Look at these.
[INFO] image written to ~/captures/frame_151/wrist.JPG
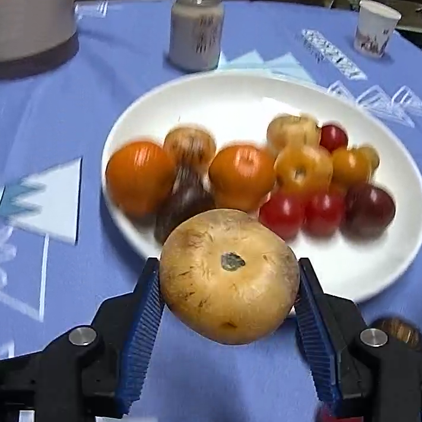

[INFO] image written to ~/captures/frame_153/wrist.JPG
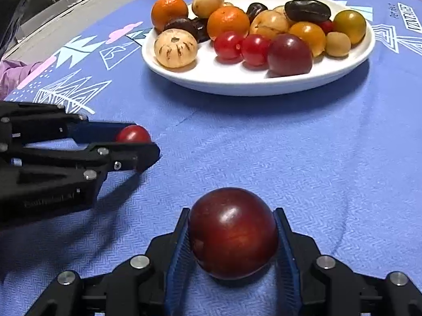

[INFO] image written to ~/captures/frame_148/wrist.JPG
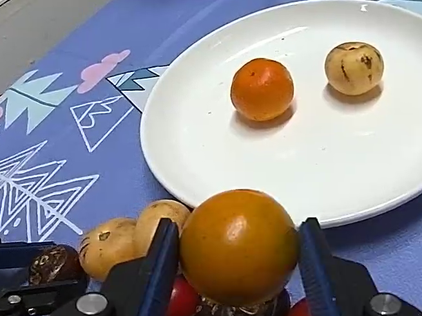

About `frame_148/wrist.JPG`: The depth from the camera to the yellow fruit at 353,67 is twenty-seven centimetres.
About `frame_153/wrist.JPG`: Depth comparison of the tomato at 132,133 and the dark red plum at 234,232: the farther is the tomato.
